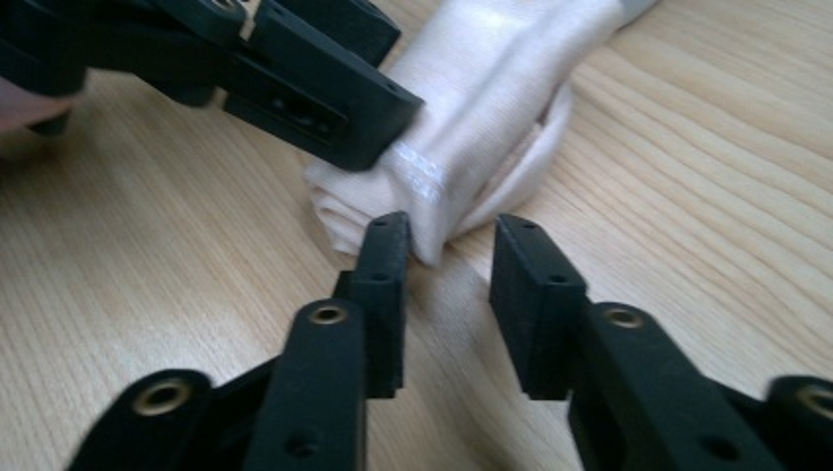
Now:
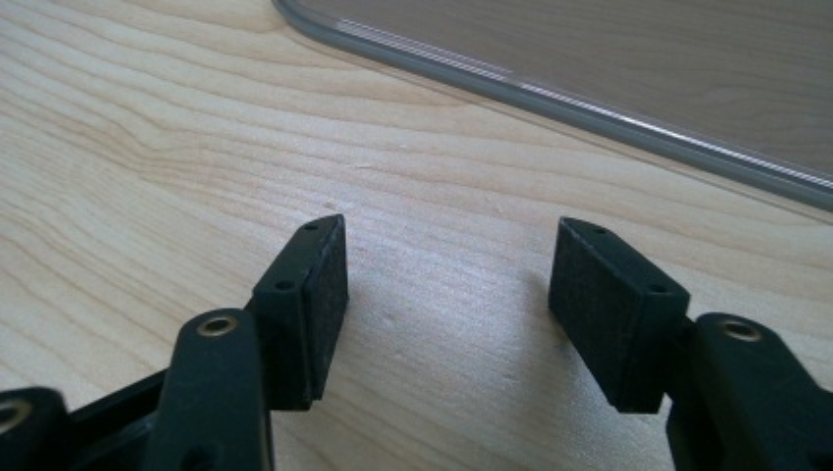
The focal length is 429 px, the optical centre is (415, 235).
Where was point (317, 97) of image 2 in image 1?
out of view
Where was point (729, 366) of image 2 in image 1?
on the gripper
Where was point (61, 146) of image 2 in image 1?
[699, 296]
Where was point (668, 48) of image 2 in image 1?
out of view
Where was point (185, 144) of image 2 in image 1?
out of view
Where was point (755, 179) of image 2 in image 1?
out of view
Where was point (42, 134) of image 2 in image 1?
[669, 270]
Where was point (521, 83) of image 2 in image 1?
out of view
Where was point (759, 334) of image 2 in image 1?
on the gripper
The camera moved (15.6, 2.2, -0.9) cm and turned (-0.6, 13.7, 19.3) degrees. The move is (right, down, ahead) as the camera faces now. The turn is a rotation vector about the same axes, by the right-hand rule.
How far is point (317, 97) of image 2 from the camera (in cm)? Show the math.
Same point in image 1: out of view, so can't triangulate
Estimated depth ≈ 14.2 cm
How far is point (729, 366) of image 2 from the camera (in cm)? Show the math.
Same point in image 1: it moves with the camera, so can't triangulate
Estimated depth ≈ 5.1 cm
